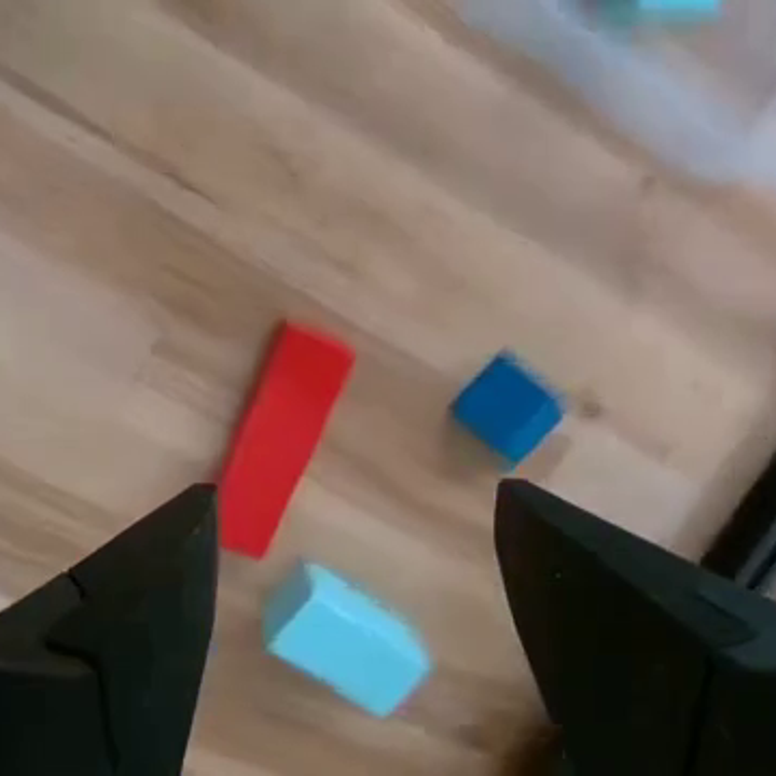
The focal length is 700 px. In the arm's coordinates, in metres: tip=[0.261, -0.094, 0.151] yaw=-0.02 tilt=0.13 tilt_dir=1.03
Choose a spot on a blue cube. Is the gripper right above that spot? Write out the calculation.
Blue cube: at (505, 406)
Going straight down, the gripper lands at: (302, 341)
Error right in the image ≈ 0.081 m
Error up in the image ≈ -0.027 m
Image right, in the arm's axes = (cos(yaw), sin(yaw)) = (cos(-0.02), sin(-0.02)) = (1.000, -0.020)
Image up, in the arm's axes = (-sin(yaw), cos(yaw)) = (0.020, 1.000)
Move = error right × image right + error up × image up = 0.081 × (1.000, -0.020) + (-0.027) × (0.020, 1.000) = (0.080, -0.029) m
Goal = tip + move = (0.261, -0.094) + (0.080, -0.029) = (0.341, -0.123) m
Distance to move = √(0.080² + (-0.029)²) = 0.085 m
Lined up (within 0.02 m)? 0.085 ≥ 0.02, so no
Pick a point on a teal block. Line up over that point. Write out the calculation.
Teal block: at (343, 634)
Going straight down, the gripper lands at: (302, 341)
Error right in the image ≈ 0.015 m
Error up in the image ≈ -0.112 m
Image right, in the arm's axes = (cos(yaw), sin(yaw)) = (cos(-0.02), sin(-0.02)) = (1.000, -0.020)
Image up, in the arm's axes = (-sin(yaw), cos(yaw)) = (0.020, 1.000)
Move = error right × image right + error up × image up = 0.015 × (1.000, -0.020) + (-0.112) × (0.020, 1.000) = (0.013, -0.112) m
Goal = tip + move = (0.261, -0.094) + (0.013, -0.112) = (0.274, -0.206) m
Distance to move = √(0.013² + (-0.112)²) = 0.113 m
Already lined up (within 0.02 m)? 0.113 ≥ 0.02, so no
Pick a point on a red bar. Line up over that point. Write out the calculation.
Red bar: at (287, 432)
Going straight down, the gripper lands at: (302, 341)
Error right in the image ≈ -0.005 m
Error up in the image ≈ -0.034 m
Image right, in the arm's axes = (cos(yaw), sin(yaw)) = (cos(-0.02), sin(-0.02)) = (1.000, -0.020)
Image up, in the arm's axes = (-sin(yaw), cos(yaw)) = (0.020, 1.000)
Move = error right × image right + error up × image up = -0.005 × (1.000, -0.020) + (-0.034) × (0.020, 1.000) = (-0.006, -0.034) m
Goal = tip + move = (0.261, -0.094) + (-0.006, -0.034) = (0.255, -0.128) m
Distance to move = √((-0.006)² + (-0.034)²) = 0.035 m
Already lined up (within 0.02 m)? 0.035 ≥ 0.02, so no
